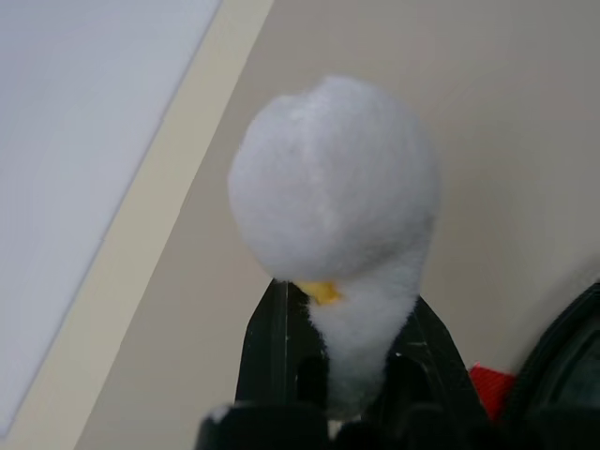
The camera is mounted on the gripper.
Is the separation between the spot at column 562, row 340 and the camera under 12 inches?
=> yes
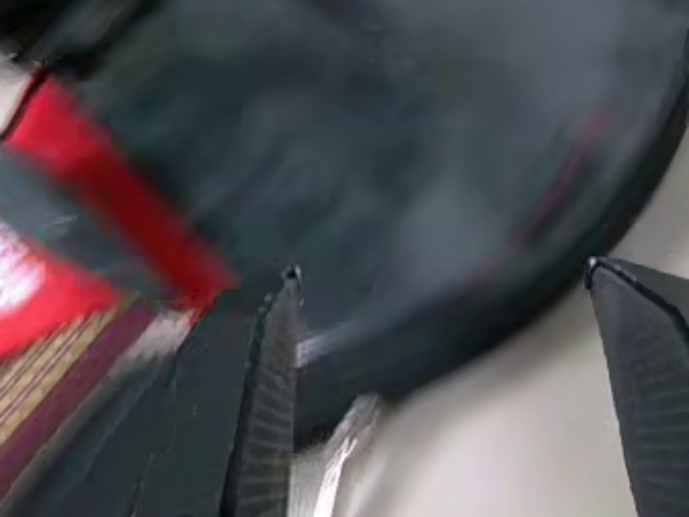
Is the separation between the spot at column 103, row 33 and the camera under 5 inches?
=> no
